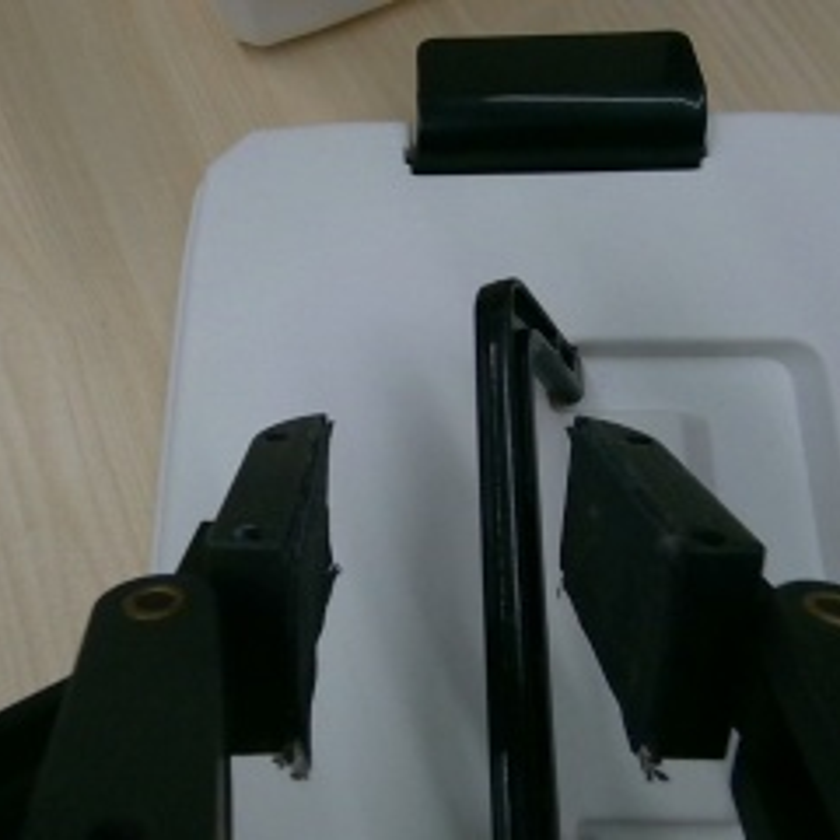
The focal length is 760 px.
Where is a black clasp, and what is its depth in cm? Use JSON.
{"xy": [554, 99], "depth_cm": 17.7}
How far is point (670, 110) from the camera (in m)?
0.173
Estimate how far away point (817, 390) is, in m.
0.164
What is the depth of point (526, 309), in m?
0.135
